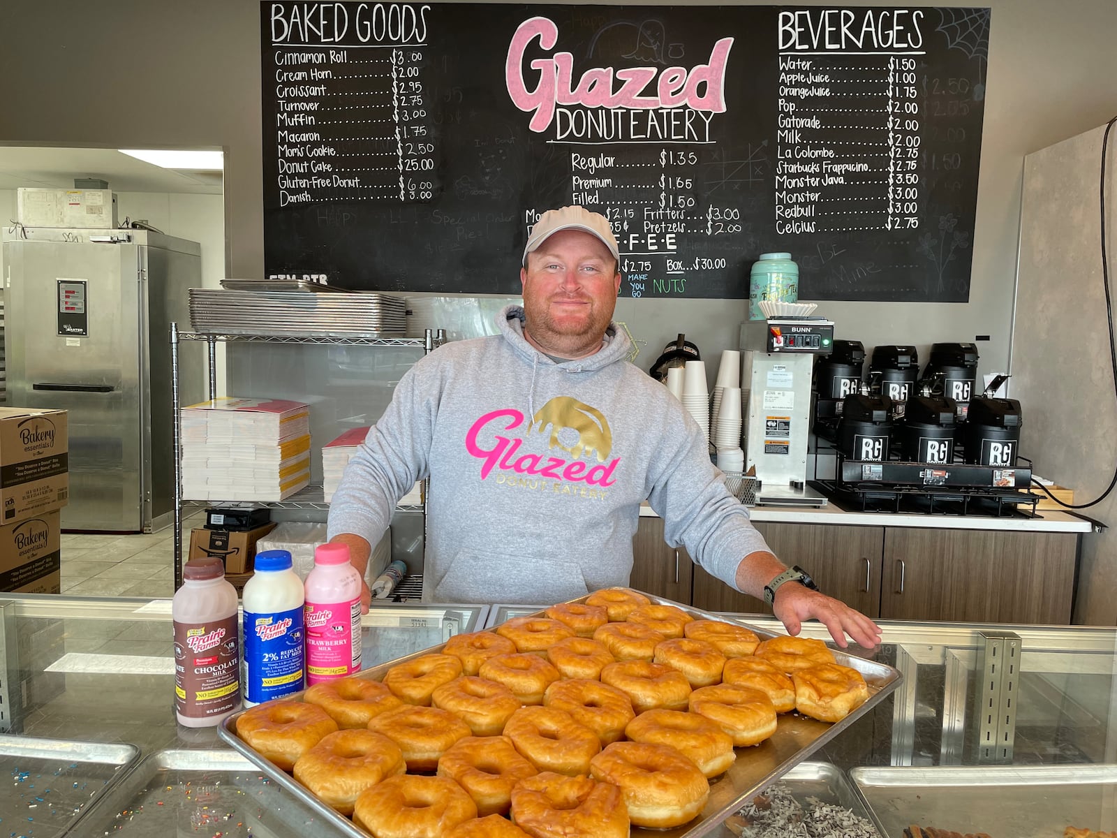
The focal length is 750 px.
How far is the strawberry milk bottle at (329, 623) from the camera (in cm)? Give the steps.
Edges: (333, 543), (333, 679)
Real span ≈ 18.8 cm
Span in pixels = 679 - 543 = 136 px
Distance from the camera = focal length × real span / span in pixels = 750 × 18.8 / 136 = 103.7 cm
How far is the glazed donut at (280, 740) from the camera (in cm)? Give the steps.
Edges: (262, 755), (318, 706)
Real span ≈ 8.9 cm
Span in pixels = √((318 - 262)² + (755 - 706)²) = 74 px
Distance from the camera = focal length × real span / span in pixels = 750 × 8.9 / 74 = 90.2 cm
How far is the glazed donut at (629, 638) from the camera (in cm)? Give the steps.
Edges: (594, 639), (666, 639)
Real span ≈ 11.2 cm
Span in pixels = 666 - 594 = 72 px
Distance from the camera = focal length × real span / span in pixels = 750 × 11.2 / 72 = 116.7 cm
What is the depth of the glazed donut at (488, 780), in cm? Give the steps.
Edges: (446, 750), (508, 811)
Real span ≈ 9.7 cm
Span in pixels = √((508 - 446)² + (811 - 750)²) = 87 px
Distance from the camera = focal length × real span / span in pixels = 750 × 9.7 / 87 = 83.6 cm
